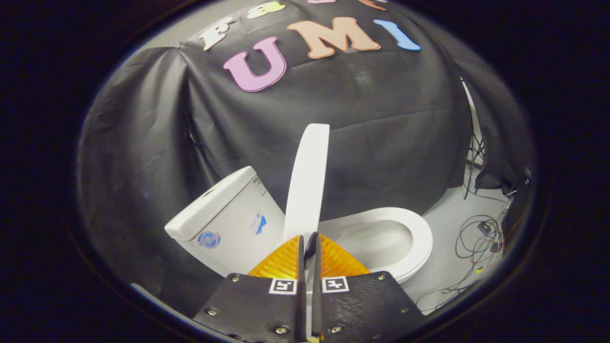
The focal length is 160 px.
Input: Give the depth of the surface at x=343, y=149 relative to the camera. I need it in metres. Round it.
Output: Somewhere near 0.69 m.
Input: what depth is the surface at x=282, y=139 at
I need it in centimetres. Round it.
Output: The depth is 71 cm.
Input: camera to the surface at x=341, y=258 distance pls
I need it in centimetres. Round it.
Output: Around 10 cm.
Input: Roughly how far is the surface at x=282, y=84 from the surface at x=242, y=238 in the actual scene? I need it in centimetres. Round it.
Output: Just about 71 cm.
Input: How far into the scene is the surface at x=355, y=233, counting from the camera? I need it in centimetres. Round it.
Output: 49 cm.
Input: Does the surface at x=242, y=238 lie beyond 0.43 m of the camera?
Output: No.
